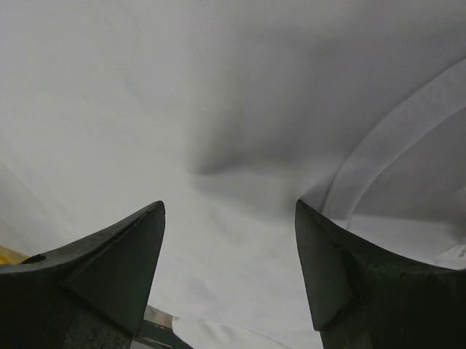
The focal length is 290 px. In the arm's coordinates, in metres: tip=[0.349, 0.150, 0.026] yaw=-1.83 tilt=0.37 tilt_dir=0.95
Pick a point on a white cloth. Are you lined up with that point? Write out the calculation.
White cloth: pixel (222, 109)
Where the gripper would land: (238, 188)
Error right in the image: about -0.008 m
Error up in the image: about 0.049 m
Image right, in the arm's axes = (cos(yaw), sin(yaw)) = (cos(-1.83), sin(-1.83)) = (-0.256, -0.967)
Image up, in the arm's axes = (-sin(yaw), cos(yaw)) = (0.967, -0.256)
Move = error right * image right + error up * image up = -0.008 * (-0.256, -0.967) + 0.049 * (0.967, -0.256) = (0.049, -0.005) m
New position = tip + move = (0.349, 0.150) + (0.049, -0.005) = (0.398, 0.145) m
Distance to move = sqrt(0.049^2 + (-0.005)^2) = 0.049 m
Lined up (within 0.02 m)? 0.049 >= 0.02, so no
